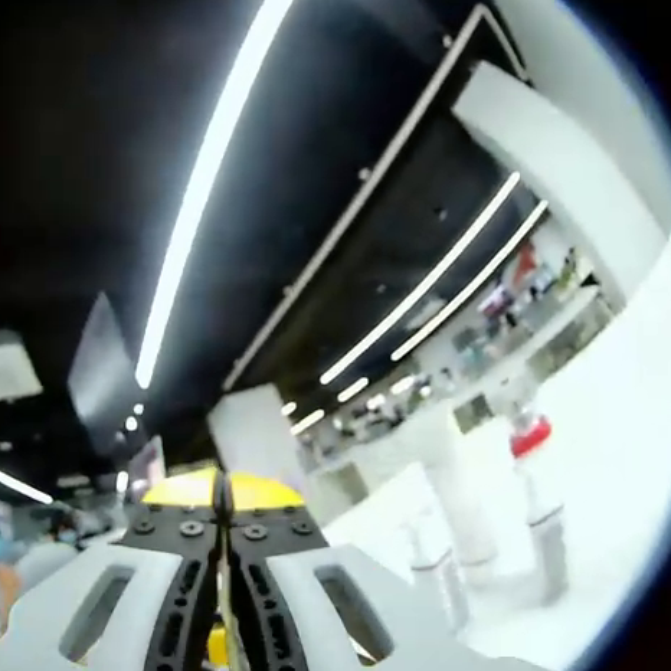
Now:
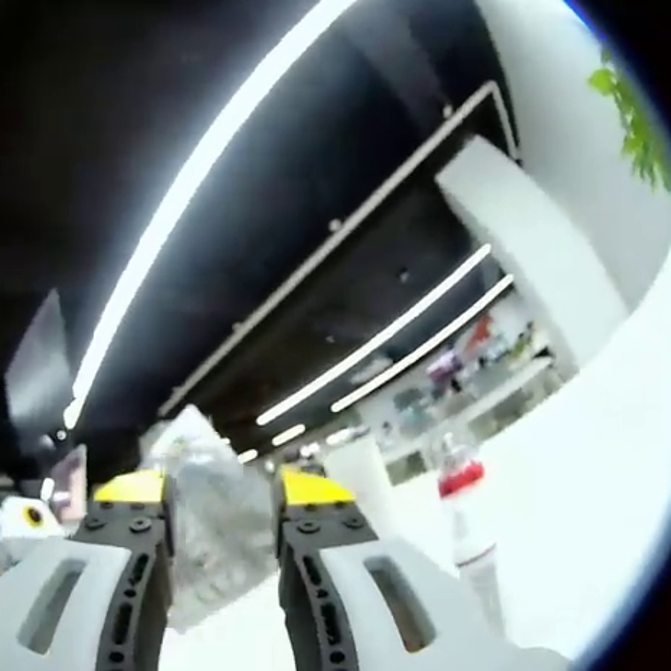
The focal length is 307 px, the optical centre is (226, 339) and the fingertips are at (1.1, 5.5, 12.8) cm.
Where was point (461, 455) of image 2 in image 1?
[530, 415]
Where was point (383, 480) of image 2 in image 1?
[449, 432]
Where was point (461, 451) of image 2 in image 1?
[529, 411]
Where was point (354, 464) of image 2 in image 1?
[415, 423]
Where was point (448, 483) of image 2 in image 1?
[519, 442]
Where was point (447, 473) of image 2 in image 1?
[517, 432]
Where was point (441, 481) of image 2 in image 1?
[512, 440]
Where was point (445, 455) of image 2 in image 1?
[517, 416]
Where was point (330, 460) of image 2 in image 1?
[396, 413]
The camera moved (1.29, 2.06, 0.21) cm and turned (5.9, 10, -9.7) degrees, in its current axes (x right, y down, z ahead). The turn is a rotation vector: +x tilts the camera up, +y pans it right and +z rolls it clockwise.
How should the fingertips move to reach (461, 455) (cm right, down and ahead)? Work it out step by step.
Same point in image 1: (530, 415)
Lens distortion: too large to triangulate
Depth: about 14.7 cm
Right of the camera: about 15.5 cm
Down from the camera: about 7.6 cm
From the fingertips = (right, down, depth) - fingertips = (15.5, 7.6, 14.7) - (1.1, 5.5, 12.8) = (14.4, 2.1, 1.9) cm
If I closed now, would that point be between the fingertips? no
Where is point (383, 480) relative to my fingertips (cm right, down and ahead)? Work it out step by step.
Same point in image 1: (449, 432)
Lens distortion: too large to triangulate
Depth: about 19.6 cm
Right of the camera: about 12.1 cm
Down from the camera: about 10.8 cm
From the fingertips = (right, down, depth) - fingertips = (12.1, 10.8, 19.6) - (1.1, 5.5, 12.8) = (11.0, 5.3, 6.8) cm
If I closed now, would that point be between the fingertips? no
